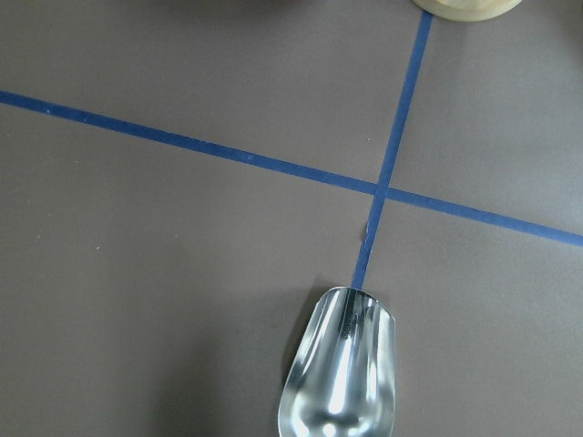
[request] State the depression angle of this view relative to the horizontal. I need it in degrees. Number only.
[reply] 85
